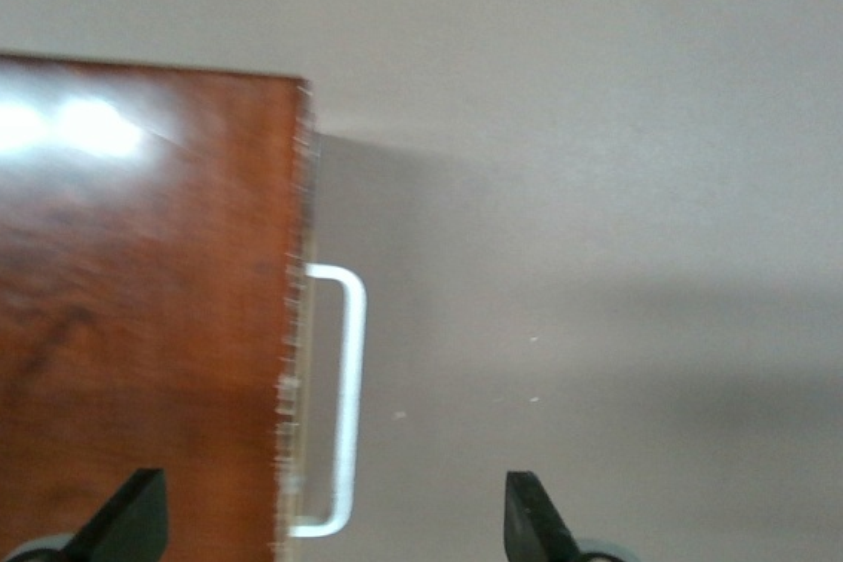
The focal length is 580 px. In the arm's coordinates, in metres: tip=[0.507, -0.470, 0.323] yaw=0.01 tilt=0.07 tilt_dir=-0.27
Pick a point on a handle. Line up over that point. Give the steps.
Handle: at (348, 397)
Spot straight below the gripper: (333, 316)
Error right in the image ≈ 0.010 m
Error up in the image ≈ -0.073 m
Image right, in the arm's axes = (cos(yaw), sin(yaw)) = (cos(0.01), sin(0.01)) = (1.000, 0.010)
Image up, in the arm's axes = (-sin(yaw), cos(yaw)) = (-0.010, 1.000)
Move = error right × image right + error up × image up = 0.010 × (1.000, 0.010) + (-0.073) × (-0.010, 1.000) = (0.011, -0.073) m
Goal = tip + move = (0.507, -0.470) + (0.011, -0.073) = (0.518, -0.543) m
Length of the move = √(0.011² + (-0.073)²) = 0.074 m
Lined up before the move (within 0.02 m)? 0.074 ≥ 0.02, so no
